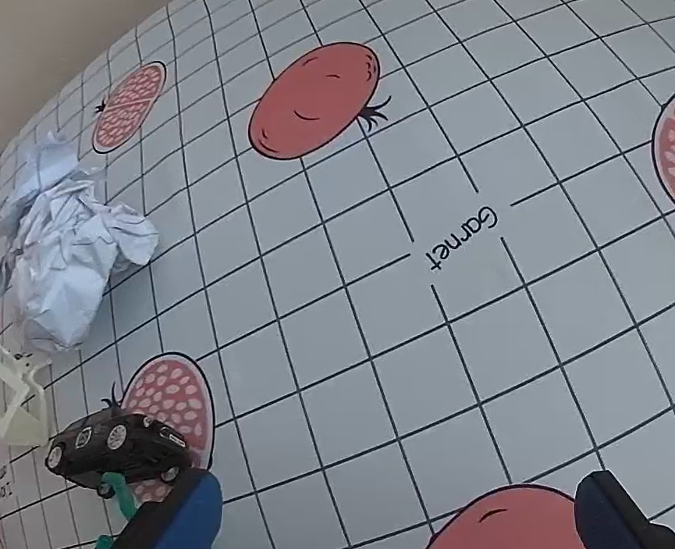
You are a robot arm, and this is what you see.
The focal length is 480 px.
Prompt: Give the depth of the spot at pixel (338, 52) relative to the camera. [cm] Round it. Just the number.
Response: 23

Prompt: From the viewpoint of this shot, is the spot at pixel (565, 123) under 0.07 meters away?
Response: no

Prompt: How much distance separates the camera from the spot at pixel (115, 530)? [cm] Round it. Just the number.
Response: 18

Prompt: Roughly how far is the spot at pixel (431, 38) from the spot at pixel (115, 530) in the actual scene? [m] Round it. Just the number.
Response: 0.27

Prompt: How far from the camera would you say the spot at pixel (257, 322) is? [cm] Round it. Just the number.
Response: 19

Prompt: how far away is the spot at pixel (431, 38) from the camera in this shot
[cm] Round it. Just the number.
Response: 21

